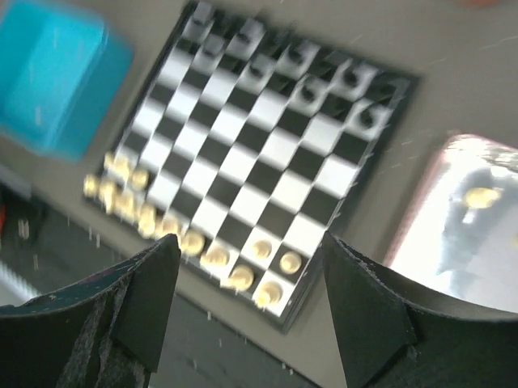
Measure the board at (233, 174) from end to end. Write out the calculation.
Physical size ≈ 30.3 cm
Opposite edges: (186, 264), (307, 38)
Apparent size = √((307 - 186)² + (264 - 38)²) = 256 px
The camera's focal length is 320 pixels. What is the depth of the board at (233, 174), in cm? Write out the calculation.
Distance = focal length × physical size / apparent size = 320 × 30.3 / 256 = 37.9 cm
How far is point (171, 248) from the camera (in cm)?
13.1
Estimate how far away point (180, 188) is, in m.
0.387
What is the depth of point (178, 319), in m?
0.385
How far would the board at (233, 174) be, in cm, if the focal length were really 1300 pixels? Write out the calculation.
Distance = focal length × physical size / apparent size = 1300 × 30.3 / 256 = 153.9 cm
